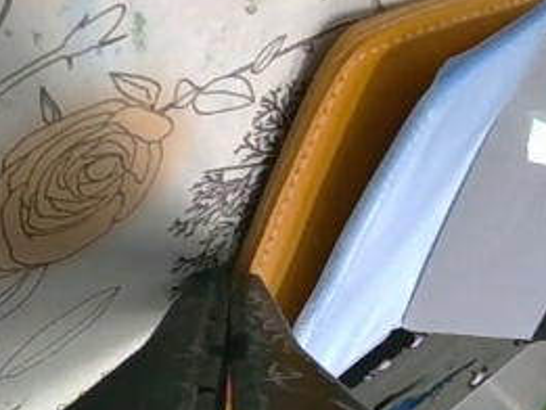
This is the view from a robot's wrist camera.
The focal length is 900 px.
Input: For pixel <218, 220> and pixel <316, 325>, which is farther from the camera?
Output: Pixel <316, 325> is the farther one.
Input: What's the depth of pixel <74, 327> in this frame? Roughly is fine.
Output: Maybe 13 cm.
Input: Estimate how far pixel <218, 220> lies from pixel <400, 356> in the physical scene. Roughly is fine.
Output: Around 16 cm, point to point.
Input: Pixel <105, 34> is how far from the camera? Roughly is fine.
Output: 9 cm, roughly.
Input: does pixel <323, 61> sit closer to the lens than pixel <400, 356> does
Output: Yes
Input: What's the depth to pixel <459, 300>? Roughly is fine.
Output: It's 21 cm away.
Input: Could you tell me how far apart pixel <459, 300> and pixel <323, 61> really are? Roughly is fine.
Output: The distance is about 10 cm.
